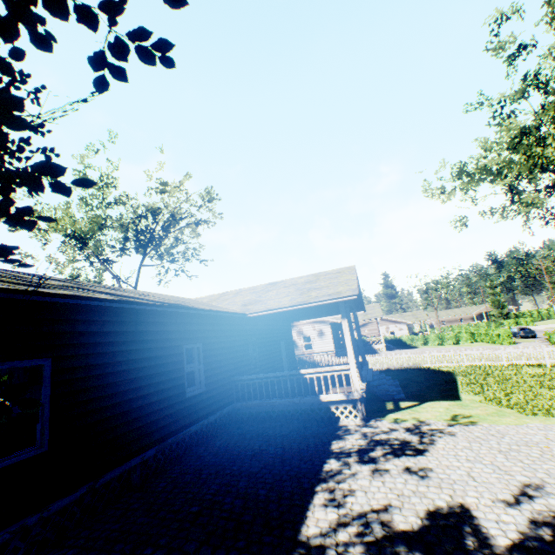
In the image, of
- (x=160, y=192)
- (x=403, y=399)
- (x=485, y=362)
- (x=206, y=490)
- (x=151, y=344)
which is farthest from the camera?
(x=160, y=192)

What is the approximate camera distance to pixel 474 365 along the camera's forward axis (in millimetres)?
20638

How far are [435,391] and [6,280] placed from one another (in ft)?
50.9

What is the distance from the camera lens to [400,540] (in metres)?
4.22

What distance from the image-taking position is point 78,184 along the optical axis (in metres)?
1.15

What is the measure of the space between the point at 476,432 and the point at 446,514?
4.53 m

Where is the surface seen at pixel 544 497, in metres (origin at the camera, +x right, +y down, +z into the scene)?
(4.80, 3.98, 5.03)

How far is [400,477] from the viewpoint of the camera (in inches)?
234

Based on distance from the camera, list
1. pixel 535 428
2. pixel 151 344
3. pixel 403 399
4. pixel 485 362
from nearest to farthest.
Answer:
pixel 151 344 < pixel 535 428 < pixel 403 399 < pixel 485 362

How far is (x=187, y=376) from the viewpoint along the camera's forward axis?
12030 mm

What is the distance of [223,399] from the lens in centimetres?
1058

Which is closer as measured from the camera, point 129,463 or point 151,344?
point 129,463

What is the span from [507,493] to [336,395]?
5299 mm

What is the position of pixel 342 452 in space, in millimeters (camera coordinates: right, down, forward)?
(1711, 4608, 7319)

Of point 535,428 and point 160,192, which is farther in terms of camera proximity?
point 160,192

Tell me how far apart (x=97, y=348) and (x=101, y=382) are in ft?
2.40

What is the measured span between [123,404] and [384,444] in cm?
685

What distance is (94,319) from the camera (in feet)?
20.6

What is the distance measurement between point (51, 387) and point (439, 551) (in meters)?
6.90

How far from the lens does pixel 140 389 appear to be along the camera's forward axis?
7.10 meters

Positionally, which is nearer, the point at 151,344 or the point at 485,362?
the point at 151,344

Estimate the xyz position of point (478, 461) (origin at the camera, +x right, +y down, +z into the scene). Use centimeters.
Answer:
(466, 427, 647)

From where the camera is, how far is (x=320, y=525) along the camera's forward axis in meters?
4.63
